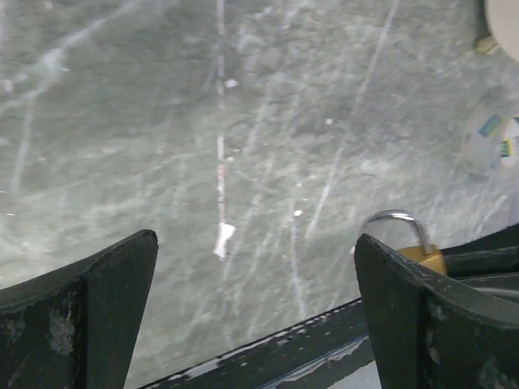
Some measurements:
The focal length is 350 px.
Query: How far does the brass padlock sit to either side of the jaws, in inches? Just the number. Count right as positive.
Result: 3
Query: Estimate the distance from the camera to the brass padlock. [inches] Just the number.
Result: 7
